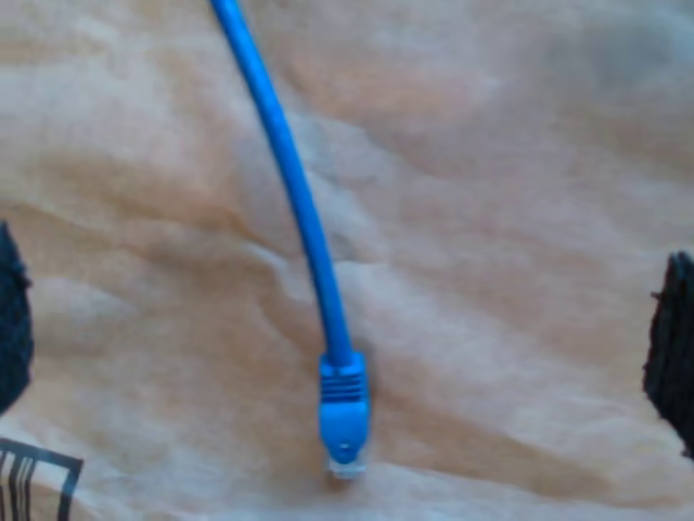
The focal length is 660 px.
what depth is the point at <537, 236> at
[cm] About 20.5 centimeters
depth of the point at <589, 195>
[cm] About 20.1 centimeters
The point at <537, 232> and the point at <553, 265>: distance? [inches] About 0.4 inches
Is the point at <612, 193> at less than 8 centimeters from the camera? No
